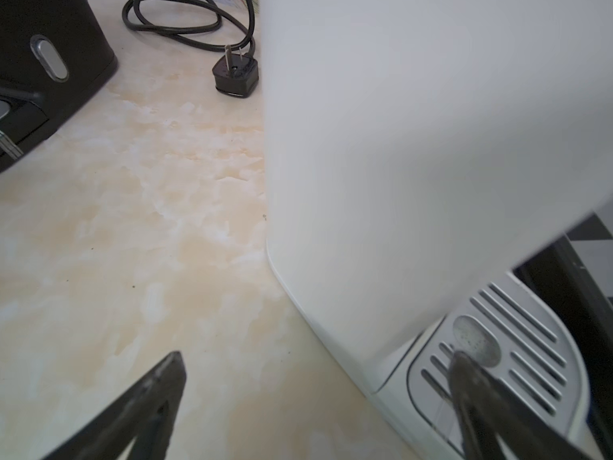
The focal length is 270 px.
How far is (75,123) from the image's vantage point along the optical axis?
250 mm

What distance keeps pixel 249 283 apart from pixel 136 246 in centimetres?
8.5

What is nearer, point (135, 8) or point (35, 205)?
point (35, 205)

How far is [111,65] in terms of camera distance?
11.30 inches

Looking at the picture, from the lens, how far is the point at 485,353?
0.147 m

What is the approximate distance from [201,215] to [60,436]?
0.435 feet

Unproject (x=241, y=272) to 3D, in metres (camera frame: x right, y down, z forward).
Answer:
(-0.044, 0.027, 0.188)

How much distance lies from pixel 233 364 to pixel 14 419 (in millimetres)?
107

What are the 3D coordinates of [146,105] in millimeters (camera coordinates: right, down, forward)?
(-160, -116, 270)

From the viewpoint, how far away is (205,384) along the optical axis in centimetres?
15.4

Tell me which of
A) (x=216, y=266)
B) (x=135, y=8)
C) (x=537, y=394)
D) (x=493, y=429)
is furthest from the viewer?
(x=135, y=8)

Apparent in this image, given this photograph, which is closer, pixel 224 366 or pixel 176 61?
pixel 224 366

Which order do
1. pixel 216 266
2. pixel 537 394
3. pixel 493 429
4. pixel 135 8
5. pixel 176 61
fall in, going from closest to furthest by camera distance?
pixel 493 429
pixel 537 394
pixel 216 266
pixel 176 61
pixel 135 8

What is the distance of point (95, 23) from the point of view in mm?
263

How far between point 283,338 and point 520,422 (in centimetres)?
12.1

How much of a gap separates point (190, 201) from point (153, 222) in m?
0.029

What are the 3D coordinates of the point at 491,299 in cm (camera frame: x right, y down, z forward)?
(11.4, 4.0, 16.3)

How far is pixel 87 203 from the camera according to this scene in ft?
0.685

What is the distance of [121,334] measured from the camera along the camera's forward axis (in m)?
0.165

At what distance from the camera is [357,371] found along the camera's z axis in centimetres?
14.4

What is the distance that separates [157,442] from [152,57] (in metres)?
0.364

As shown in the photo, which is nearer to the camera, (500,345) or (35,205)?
(500,345)

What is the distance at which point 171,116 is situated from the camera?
0.265m
